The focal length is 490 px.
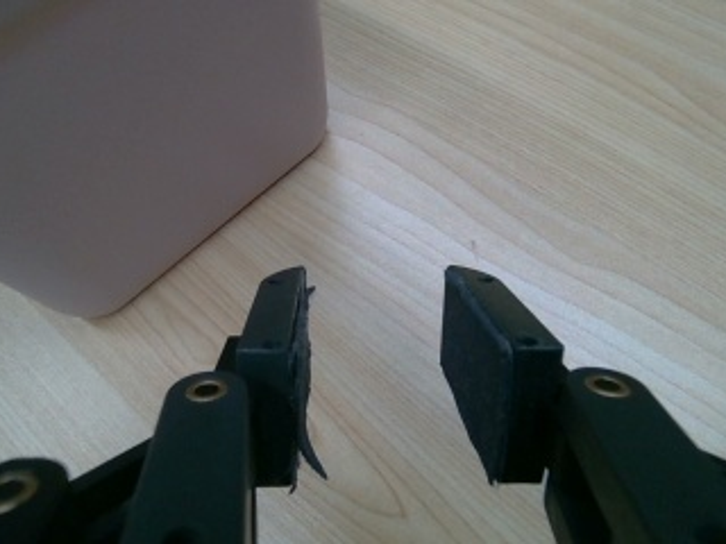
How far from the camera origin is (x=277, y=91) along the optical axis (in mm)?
183

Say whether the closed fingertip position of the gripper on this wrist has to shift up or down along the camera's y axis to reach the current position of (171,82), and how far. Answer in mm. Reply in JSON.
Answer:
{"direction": "up", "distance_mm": 62}

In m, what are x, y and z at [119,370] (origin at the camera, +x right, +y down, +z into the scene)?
(-0.097, 0.039, 0.189)

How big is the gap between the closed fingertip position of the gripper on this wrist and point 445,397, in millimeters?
87

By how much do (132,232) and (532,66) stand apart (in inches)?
8.06

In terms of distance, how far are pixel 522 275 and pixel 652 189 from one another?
7.3 centimetres

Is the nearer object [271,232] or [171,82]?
[171,82]

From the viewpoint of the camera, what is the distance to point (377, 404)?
184 millimetres

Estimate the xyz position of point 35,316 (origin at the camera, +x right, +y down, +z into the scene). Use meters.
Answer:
(-0.138, 0.019, 0.199)

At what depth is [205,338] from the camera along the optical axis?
0.637ft

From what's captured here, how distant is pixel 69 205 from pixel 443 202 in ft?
0.477

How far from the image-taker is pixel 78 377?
0.618 ft

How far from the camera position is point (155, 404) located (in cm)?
18.4

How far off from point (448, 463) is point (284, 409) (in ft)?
0.390

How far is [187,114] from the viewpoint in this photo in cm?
15.5

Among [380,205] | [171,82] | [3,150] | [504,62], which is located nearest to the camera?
[3,150]

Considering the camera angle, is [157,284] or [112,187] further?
[157,284]

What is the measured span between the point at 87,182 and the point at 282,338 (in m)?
0.102

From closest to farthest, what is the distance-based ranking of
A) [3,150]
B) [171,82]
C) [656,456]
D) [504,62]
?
1. [656,456]
2. [3,150]
3. [171,82]
4. [504,62]

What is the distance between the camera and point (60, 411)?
0.183 metres

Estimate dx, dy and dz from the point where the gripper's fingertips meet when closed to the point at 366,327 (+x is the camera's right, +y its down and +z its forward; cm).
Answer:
(-0.1, 1.6, 8.3)

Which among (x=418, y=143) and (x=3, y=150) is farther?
(x=418, y=143)

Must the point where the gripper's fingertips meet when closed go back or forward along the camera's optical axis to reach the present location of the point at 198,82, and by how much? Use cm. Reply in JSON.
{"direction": "forward", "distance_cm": 3.8}

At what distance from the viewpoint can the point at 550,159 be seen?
0.227 m

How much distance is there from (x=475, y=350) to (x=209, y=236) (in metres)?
0.154

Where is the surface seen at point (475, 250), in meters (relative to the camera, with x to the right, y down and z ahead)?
(0.047, -0.009, 0.209)

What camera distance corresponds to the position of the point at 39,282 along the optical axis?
0.157m
